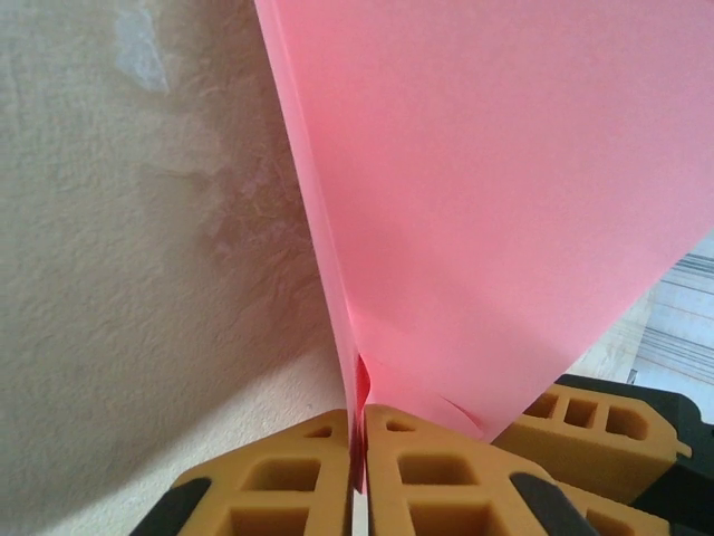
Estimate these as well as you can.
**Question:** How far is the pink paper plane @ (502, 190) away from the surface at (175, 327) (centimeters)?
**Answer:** about 7.1 cm

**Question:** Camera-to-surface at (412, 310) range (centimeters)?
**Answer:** about 10.5 cm

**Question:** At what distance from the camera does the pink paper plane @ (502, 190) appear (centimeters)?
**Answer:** about 9.1 cm

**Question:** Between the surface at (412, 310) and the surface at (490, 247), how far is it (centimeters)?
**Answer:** about 2.4 cm

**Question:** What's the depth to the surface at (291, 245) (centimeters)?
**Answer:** about 9.6 cm

